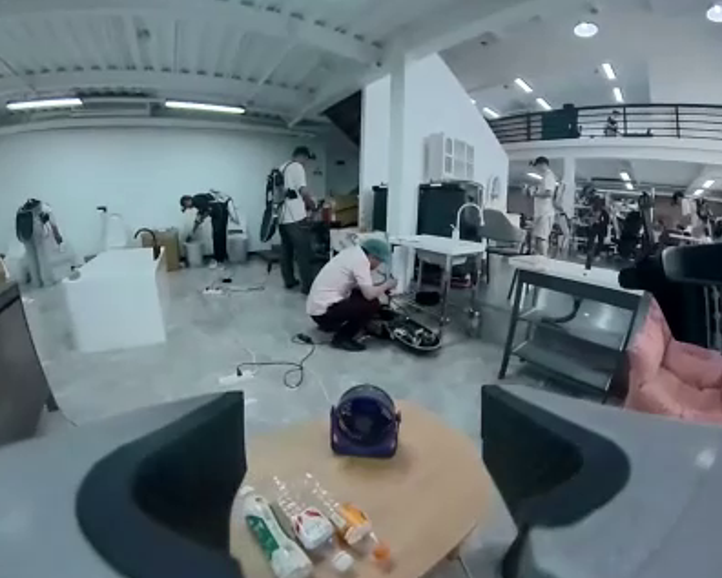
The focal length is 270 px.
How far is point (278, 192) from me, looking through this camera in m? Answer: 2.97
farther from camera: point (533, 327) or point (564, 389)? Answer: point (533, 327)
What's the range from the camera to point (177, 61) in m? Answer: 2.30
Where along the depth axis is point (343, 462), counting from the camera in m? Answer: 0.64
Distance, point (250, 243) to point (564, 389) in m? Answer: 5.20
